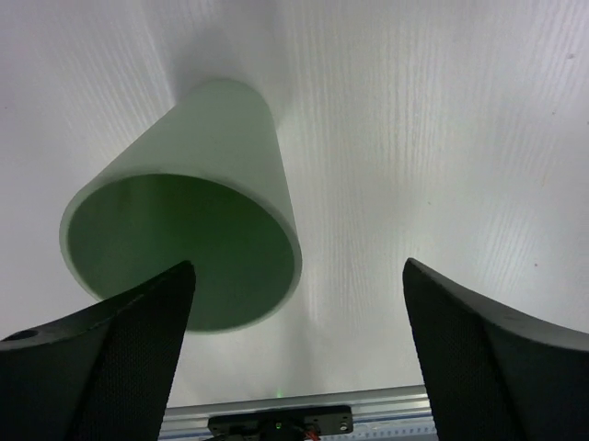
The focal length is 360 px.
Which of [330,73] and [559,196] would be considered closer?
[330,73]

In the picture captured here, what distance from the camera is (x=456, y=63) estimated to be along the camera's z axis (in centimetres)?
21.5

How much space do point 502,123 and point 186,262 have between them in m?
0.221

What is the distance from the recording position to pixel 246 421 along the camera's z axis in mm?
489

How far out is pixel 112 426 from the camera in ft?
0.280

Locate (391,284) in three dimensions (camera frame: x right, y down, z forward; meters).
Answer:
(0.086, 0.058, 0.336)

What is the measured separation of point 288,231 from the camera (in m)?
0.125

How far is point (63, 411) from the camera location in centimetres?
6.9

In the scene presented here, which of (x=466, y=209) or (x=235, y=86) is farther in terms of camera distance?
(x=466, y=209)

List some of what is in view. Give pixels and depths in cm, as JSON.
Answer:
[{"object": "mint green cup", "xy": [184, 248], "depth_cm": 18.4}]

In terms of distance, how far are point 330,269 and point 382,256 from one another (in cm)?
4.7

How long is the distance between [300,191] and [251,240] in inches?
3.54

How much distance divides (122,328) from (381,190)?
21.6 centimetres

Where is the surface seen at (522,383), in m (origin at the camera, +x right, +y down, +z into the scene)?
(0.043, 0.031, 0.068)

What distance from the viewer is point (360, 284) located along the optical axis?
0.335 meters

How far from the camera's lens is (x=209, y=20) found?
0.197m

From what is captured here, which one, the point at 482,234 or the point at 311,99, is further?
the point at 482,234

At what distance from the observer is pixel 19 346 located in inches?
2.46
